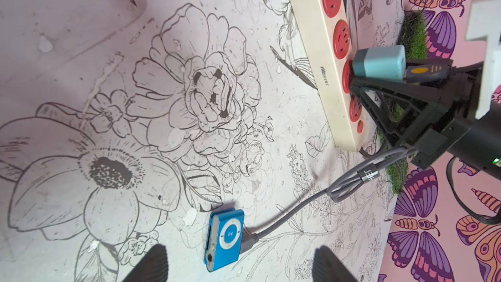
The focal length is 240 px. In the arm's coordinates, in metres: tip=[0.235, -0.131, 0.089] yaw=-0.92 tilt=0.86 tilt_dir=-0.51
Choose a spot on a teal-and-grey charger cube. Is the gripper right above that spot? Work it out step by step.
Teal-and-grey charger cube: pixel (379, 67)
Where the gripper would land: (149, 195)
Gap right in the image: about 0.222 m
Gap up in the image: about 0.079 m
Image right, in the arm's axes = (cos(yaw), sin(yaw)) = (cos(-0.92), sin(-0.92)) = (0.606, -0.796)
Image up, in the arm's axes = (-sin(yaw), cos(yaw)) = (0.796, 0.606)
Move = gap right * image right + gap up * image up = 0.222 * (0.606, -0.796) + 0.079 * (0.796, 0.606) = (0.197, -0.129) m
New position = tip + move = (0.235, -0.131) + (0.197, -0.129) = (0.432, -0.260) m
Distance to move = sqrt(0.197^2 + (-0.129)^2) = 0.235 m
Lined up (within 0.02 m)? 0.235 >= 0.02, so no
